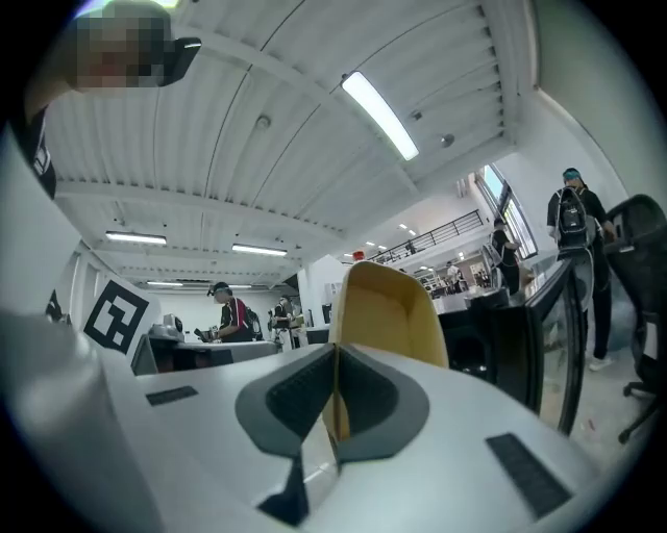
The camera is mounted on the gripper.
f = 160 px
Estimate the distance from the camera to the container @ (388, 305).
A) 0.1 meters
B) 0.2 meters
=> B)
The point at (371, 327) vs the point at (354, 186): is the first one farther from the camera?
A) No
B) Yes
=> A)
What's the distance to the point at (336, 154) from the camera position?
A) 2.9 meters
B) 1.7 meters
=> B)
